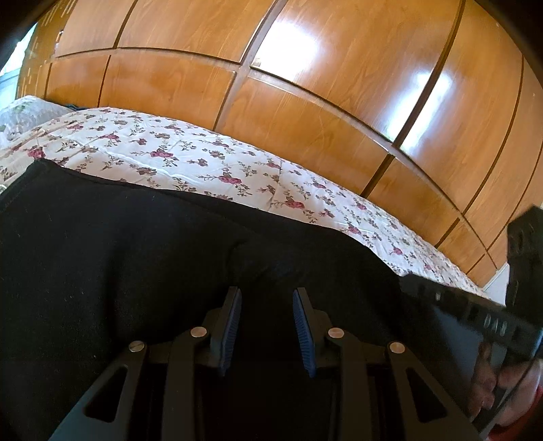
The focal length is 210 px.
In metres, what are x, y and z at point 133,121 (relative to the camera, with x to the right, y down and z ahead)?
(-0.240, -0.204, 0.274)

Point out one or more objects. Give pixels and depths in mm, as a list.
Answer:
- floral bedspread (190,159): 246 mm
- glossy wooden wardrobe (305,84): 340 mm

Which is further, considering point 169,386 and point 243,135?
point 243,135

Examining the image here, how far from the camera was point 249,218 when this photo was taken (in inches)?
6.37

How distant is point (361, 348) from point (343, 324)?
7.4cm

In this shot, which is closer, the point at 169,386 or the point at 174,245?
the point at 169,386

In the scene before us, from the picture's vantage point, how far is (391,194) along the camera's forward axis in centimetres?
46.4

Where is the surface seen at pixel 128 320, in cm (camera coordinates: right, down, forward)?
(-6.6, 4.0, 7.6)

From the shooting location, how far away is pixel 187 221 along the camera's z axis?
124 mm

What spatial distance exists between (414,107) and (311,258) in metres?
0.474

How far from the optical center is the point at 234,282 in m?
0.121

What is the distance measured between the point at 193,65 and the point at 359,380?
0.523 metres

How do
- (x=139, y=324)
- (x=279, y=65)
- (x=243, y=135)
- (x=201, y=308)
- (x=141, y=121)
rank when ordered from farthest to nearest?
(x=243, y=135) > (x=279, y=65) > (x=141, y=121) > (x=201, y=308) > (x=139, y=324)

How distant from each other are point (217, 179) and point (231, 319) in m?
0.188

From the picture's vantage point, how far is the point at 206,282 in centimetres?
11.2

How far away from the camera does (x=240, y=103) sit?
372 millimetres

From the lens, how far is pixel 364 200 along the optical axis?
16.76 inches

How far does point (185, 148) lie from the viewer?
0.865 feet
